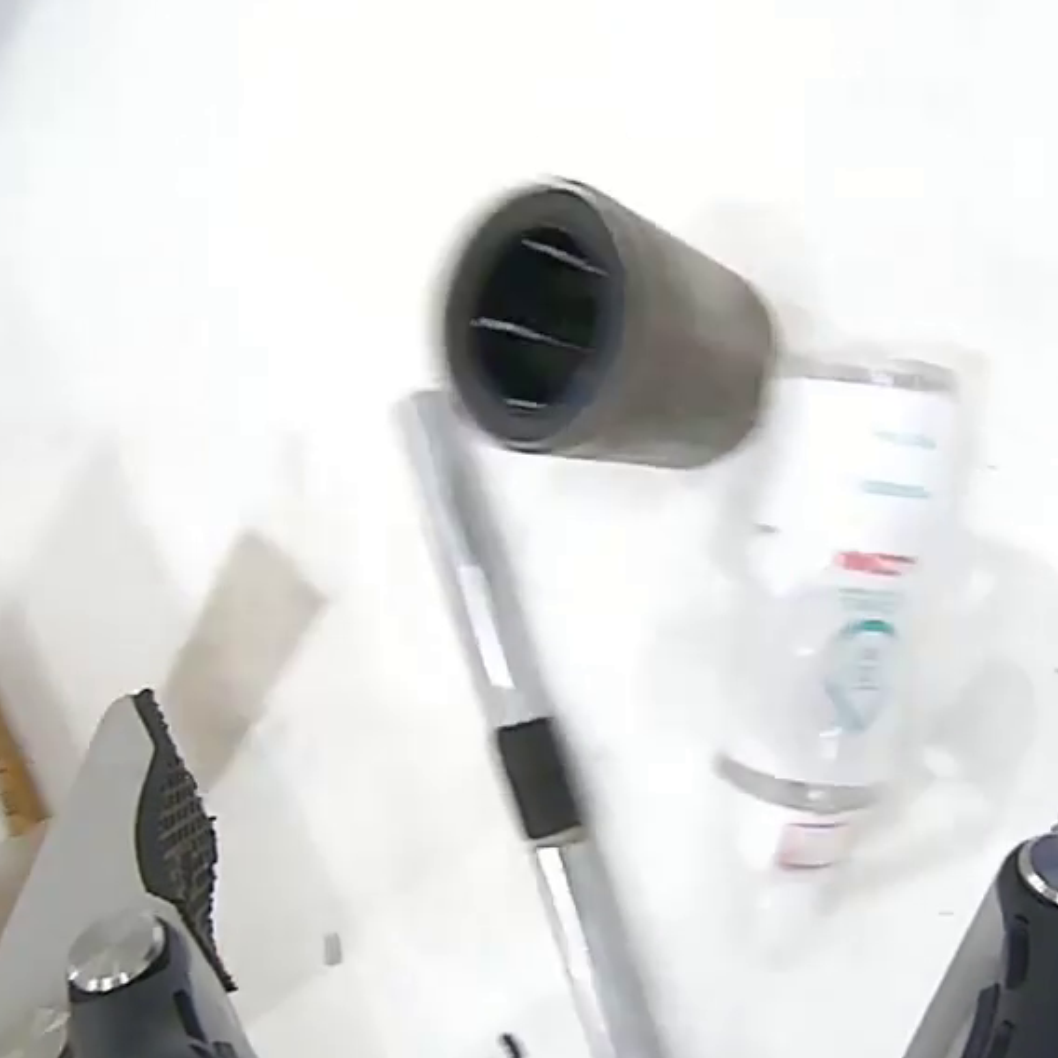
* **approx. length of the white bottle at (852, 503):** 4 inches
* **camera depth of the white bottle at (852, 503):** 7 inches
